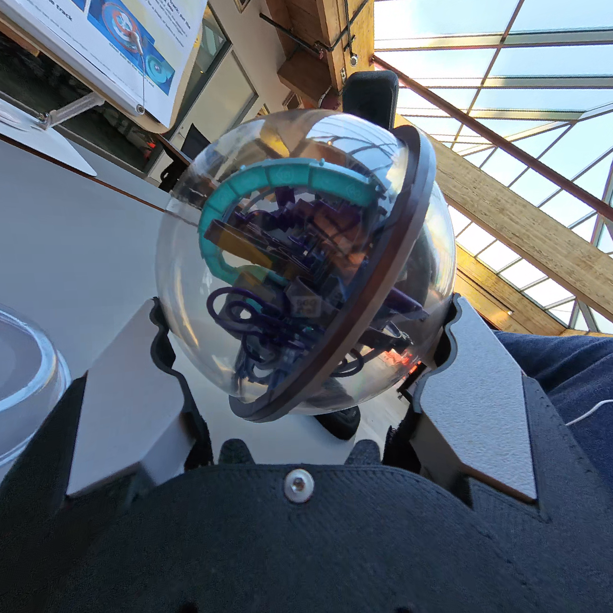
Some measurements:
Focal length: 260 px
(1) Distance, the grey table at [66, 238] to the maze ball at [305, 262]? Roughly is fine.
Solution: The grey table at [66, 238] and the maze ball at [305, 262] are 30 centimeters apart.
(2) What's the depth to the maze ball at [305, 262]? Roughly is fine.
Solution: From the viewpoint of this photo, the maze ball at [305, 262] is 9 centimeters away.
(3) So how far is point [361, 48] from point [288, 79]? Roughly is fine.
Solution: The real-world distance between point [361, 48] and point [288, 79] is approximately 136 centimeters.
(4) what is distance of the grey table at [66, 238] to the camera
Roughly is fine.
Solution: In camera coordinates, the grey table at [66, 238] has a depth of 26 centimeters.
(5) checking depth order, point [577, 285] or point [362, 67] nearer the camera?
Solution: Depth-wise, of point [577, 285] and point [362, 67], the nearer is point [577, 285].
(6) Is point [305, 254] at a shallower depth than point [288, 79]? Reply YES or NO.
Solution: YES
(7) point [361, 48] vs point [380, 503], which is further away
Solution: In terms of distance to the camera, between point [361, 48] and point [380, 503] the larger belongs to point [361, 48].
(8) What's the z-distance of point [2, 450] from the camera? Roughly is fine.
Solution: Point [2, 450] lies at roughly 12 centimeters from the camera.
